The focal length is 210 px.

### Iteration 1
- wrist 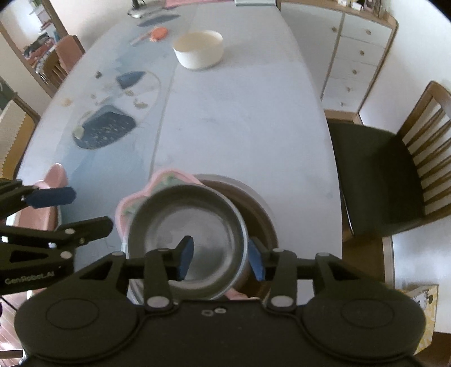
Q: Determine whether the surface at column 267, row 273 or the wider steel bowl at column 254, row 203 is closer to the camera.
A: The surface at column 267, row 273
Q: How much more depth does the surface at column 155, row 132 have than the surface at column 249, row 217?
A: 13.2 centimeters
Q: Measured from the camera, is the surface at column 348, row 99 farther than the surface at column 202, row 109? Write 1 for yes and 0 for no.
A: 1

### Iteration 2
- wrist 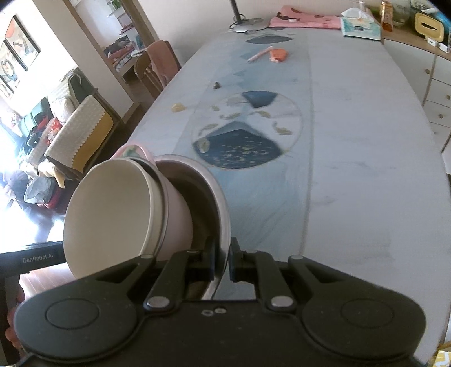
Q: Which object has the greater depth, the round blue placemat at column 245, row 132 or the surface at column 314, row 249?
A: The round blue placemat at column 245, row 132
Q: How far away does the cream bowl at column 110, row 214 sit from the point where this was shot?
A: 14.8 centimeters
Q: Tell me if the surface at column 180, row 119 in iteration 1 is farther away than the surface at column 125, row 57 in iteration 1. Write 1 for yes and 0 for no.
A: 0
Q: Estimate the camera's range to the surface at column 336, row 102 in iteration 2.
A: 38.1 centimeters
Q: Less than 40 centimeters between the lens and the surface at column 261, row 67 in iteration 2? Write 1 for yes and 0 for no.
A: 0
